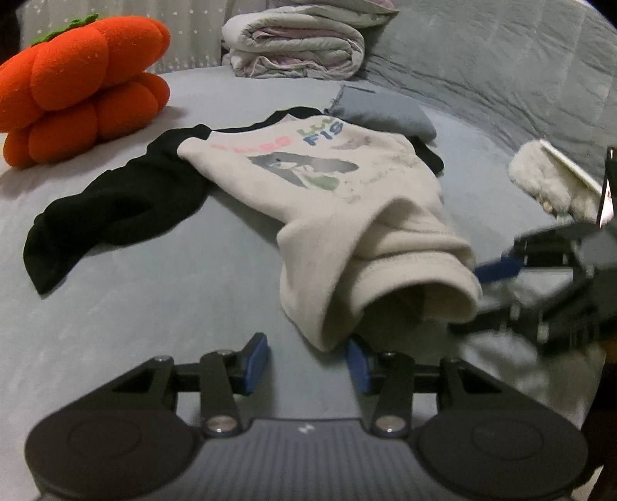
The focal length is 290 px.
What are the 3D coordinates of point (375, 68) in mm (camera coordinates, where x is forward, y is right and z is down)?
(921, 274, -823)

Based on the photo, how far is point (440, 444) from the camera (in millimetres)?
49

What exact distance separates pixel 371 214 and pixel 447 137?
0.572 metres

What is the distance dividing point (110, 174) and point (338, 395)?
309 mm

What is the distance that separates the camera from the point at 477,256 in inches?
9.51

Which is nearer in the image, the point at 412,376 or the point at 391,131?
the point at 412,376

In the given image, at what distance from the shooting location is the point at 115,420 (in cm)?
5.2

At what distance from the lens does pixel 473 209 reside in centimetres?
31.3

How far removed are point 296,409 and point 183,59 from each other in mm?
2475

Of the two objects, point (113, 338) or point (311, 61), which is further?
point (311, 61)

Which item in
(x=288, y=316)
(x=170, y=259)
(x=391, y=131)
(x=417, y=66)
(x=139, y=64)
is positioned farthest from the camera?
(x=417, y=66)

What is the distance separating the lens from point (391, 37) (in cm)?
82.7

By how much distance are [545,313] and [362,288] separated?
0.114m

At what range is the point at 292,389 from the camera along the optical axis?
0.458 ft

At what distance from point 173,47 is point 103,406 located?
8.124 ft

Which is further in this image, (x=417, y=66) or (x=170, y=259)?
(x=417, y=66)

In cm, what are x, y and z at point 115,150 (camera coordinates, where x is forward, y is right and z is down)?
(32.6, -28.0, -17.9)

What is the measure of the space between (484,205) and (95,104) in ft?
1.955

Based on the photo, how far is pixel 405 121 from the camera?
45.3cm

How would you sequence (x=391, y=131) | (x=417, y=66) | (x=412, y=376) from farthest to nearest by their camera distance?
(x=417, y=66), (x=391, y=131), (x=412, y=376)

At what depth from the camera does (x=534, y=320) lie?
128 millimetres

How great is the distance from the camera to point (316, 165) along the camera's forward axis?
272 millimetres

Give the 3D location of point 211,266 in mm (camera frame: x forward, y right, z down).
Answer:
(194, -67, -5)
